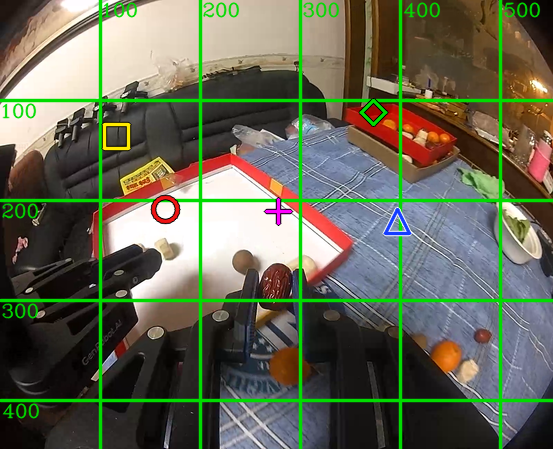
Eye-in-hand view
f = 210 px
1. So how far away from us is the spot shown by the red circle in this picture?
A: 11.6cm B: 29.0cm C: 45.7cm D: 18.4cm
B
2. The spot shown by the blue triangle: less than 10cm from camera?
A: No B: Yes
A
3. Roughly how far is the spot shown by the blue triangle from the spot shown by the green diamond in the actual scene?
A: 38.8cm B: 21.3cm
A
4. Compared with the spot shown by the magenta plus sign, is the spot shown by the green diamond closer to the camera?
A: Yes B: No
B
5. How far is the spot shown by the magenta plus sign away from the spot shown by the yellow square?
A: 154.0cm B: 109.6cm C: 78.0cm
B
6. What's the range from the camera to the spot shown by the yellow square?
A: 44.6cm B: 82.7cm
B
